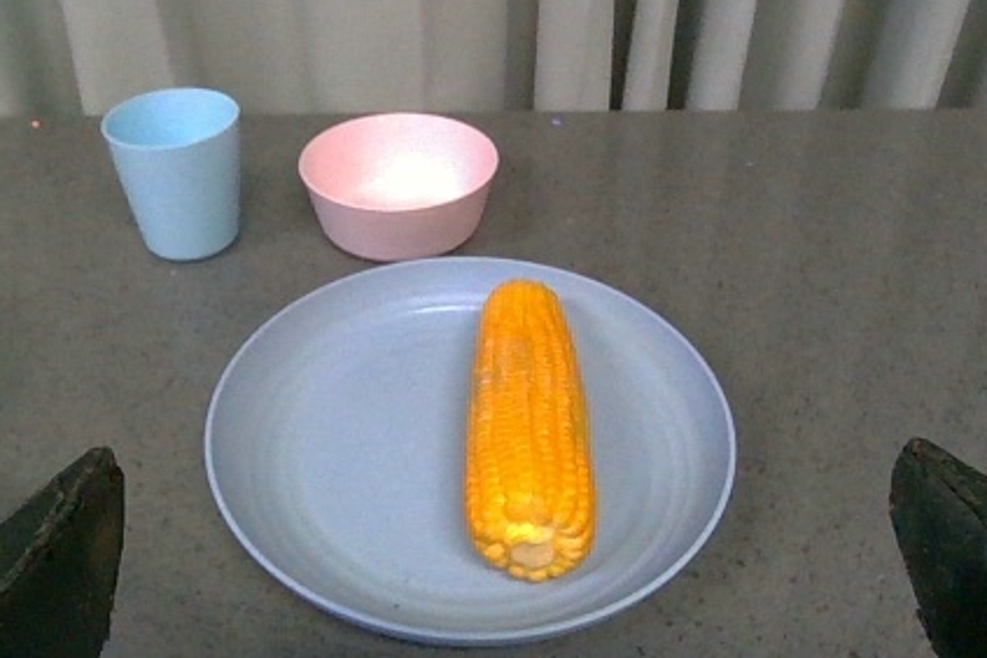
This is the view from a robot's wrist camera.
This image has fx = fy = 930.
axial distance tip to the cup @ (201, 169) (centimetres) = 39
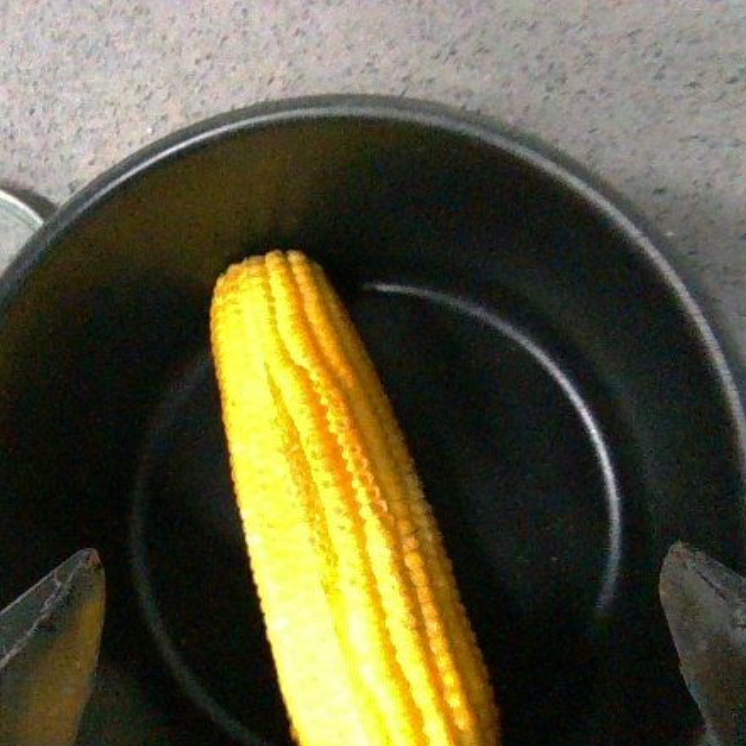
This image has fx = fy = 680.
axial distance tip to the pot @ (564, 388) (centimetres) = 10
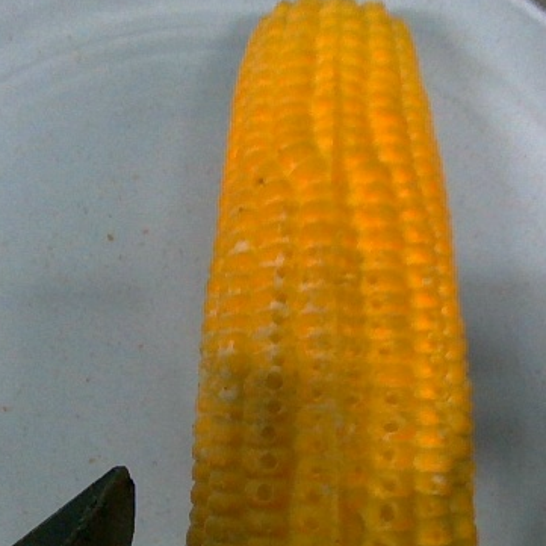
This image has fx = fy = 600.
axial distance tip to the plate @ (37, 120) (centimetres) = 7
